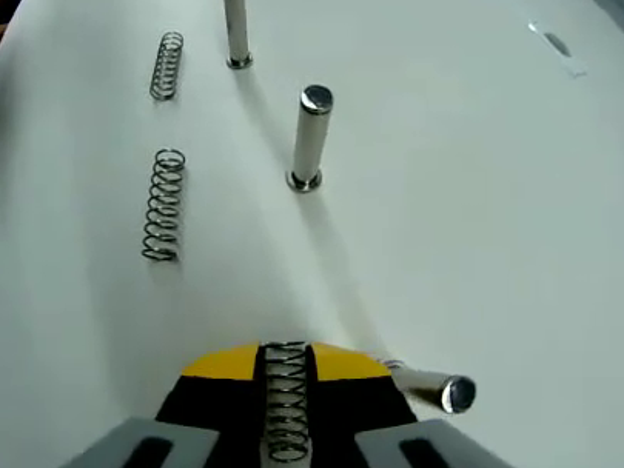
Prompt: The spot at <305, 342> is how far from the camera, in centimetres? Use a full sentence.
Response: The estimated depth of the spot at <305, 342> from the camera is 13.1cm.

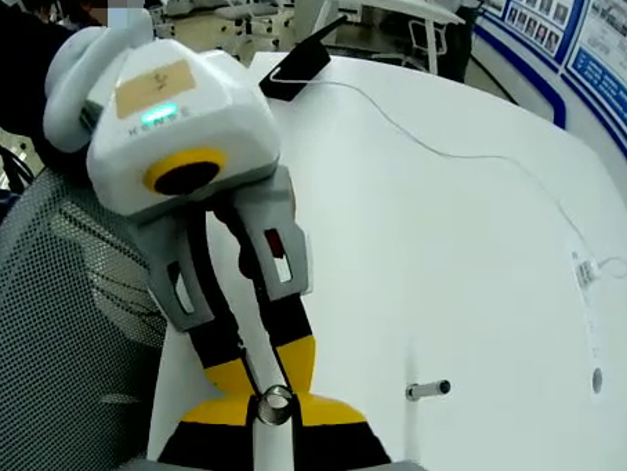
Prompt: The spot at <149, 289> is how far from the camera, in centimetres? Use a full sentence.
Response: The estimated depth of the spot at <149, 289> from the camera is 12.1cm.

